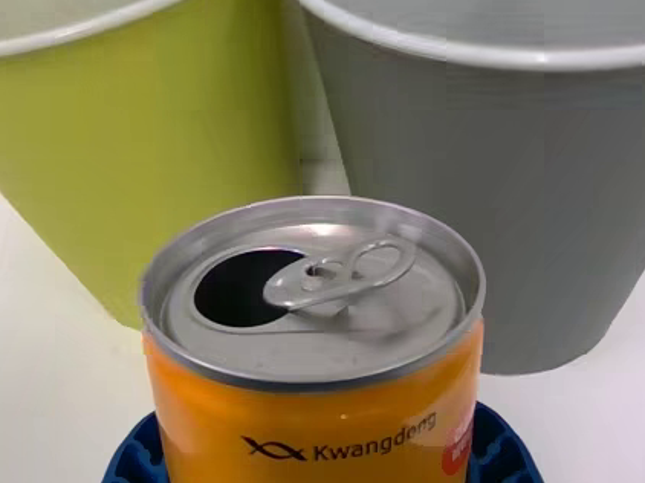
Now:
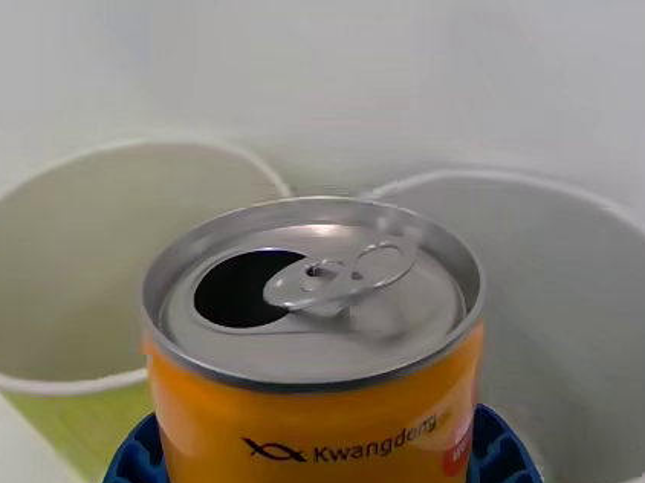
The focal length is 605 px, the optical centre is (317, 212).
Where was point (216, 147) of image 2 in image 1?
out of view
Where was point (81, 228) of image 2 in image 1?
out of view
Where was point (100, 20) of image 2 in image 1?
out of view
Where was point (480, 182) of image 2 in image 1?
out of view
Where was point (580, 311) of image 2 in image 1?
[626, 1]
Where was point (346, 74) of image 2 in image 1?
out of view
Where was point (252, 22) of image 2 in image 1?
out of view
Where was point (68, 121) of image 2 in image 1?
out of view
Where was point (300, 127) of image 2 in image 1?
out of view
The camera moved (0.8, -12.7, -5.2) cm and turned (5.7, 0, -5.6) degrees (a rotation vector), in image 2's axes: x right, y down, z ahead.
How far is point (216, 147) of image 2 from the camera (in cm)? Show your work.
In image 1: out of view, so can't triangulate
Depth by eye ≈ 40.8 cm
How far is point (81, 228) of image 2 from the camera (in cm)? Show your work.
In image 1: out of view, so can't triangulate
Depth by eye ≈ 43.4 cm
